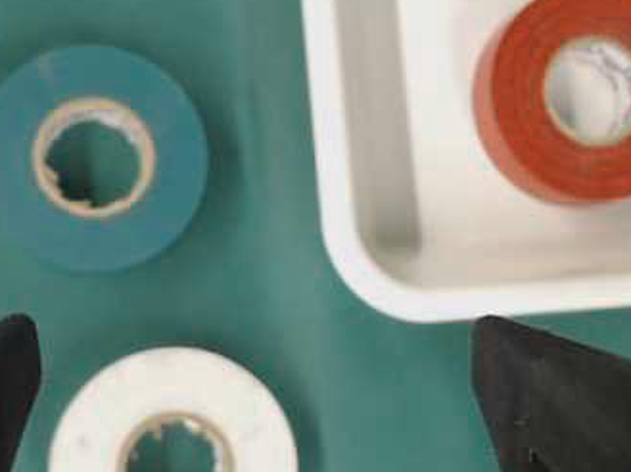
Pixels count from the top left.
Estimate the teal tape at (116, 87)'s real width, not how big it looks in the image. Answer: Width-wise, the teal tape at (116, 87) comes in at 7.0 cm.
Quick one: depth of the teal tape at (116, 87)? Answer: The camera's distance to the teal tape at (116, 87) comes out to 38.5 cm.
